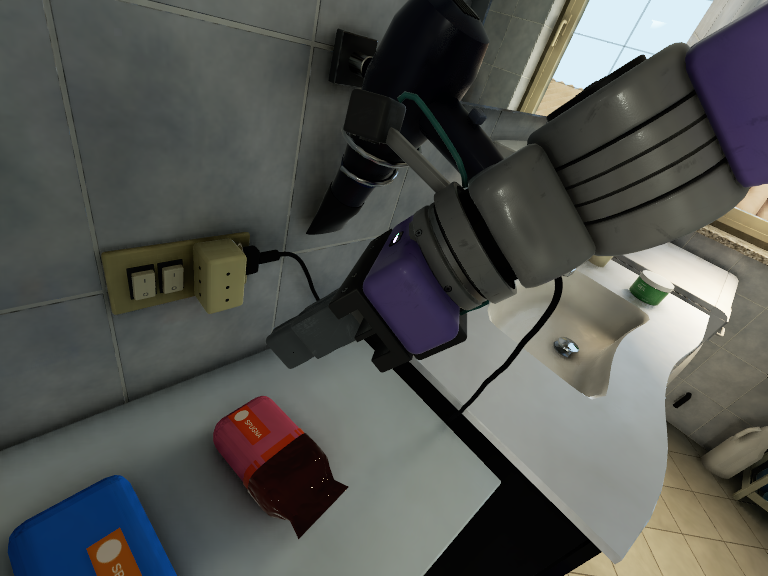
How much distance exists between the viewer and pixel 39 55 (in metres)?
0.254

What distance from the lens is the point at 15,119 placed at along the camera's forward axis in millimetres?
264

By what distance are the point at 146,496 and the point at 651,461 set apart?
2.469 ft

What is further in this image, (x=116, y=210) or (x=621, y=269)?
(x=621, y=269)

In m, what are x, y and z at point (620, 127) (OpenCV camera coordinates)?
(0.091, -0.062, 0.142)

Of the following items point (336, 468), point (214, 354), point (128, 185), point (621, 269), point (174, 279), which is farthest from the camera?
point (621, 269)

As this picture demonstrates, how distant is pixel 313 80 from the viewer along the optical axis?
1.299 feet

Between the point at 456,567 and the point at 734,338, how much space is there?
1.899 meters

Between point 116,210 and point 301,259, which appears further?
point 301,259

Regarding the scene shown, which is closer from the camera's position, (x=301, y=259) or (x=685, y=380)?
(x=301, y=259)

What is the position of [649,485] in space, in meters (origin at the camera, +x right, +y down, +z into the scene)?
(0.421, 0.313, 0.586)

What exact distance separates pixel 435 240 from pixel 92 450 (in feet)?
1.599

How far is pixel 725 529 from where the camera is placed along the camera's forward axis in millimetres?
1616

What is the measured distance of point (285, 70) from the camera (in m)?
0.370

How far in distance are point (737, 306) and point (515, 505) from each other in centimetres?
188.6

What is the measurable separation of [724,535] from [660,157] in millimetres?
2279

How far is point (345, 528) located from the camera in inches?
17.21

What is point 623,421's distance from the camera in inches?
27.06

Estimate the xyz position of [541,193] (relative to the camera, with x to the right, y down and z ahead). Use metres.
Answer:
(0.070, -0.042, 0.164)

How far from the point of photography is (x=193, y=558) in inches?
14.85

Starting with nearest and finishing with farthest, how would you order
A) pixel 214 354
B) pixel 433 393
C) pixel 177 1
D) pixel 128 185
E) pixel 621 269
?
pixel 177 1, pixel 128 185, pixel 214 354, pixel 433 393, pixel 621 269

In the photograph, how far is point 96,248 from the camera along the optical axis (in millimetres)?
352

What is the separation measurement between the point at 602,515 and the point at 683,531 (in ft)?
5.134
